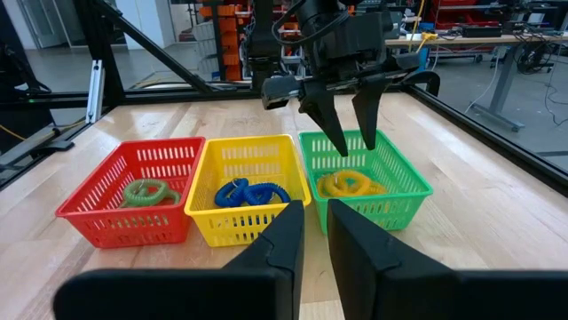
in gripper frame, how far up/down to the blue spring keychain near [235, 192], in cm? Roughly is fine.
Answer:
9 cm down
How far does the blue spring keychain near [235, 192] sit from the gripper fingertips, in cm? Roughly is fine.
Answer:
22 cm
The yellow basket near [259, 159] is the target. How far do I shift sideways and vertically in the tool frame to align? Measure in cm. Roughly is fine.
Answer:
5 cm to the left, 7 cm down
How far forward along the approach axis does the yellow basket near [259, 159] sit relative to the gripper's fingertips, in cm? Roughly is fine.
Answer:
26 cm
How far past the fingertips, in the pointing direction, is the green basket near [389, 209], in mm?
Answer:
140 mm
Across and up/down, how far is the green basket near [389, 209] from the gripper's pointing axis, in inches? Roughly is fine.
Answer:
3 in to the right, 3 in down
